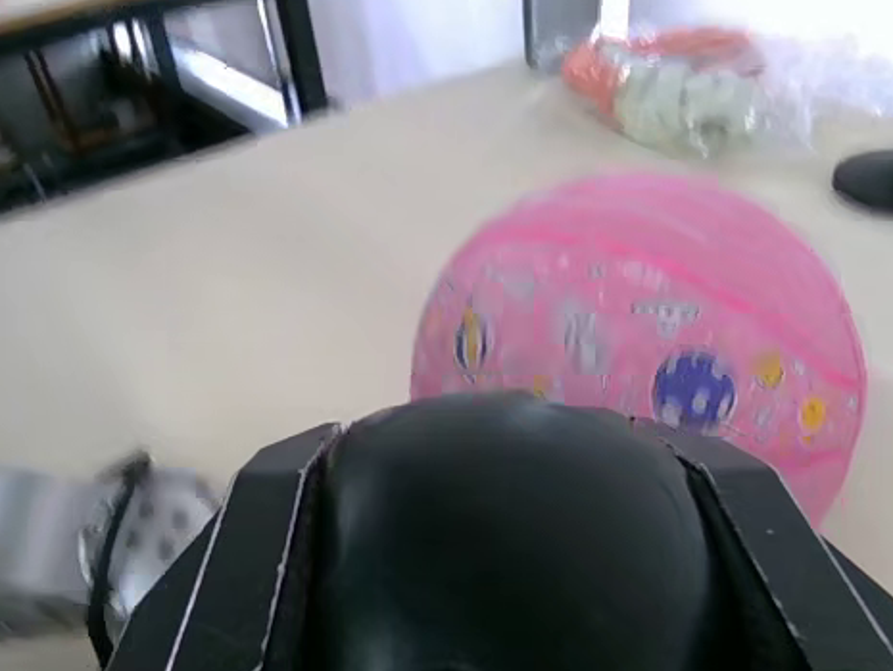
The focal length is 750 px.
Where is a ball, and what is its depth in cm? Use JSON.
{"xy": [648, 295], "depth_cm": 23.8}
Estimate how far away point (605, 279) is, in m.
0.24
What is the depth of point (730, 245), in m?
0.25
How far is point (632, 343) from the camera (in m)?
0.23
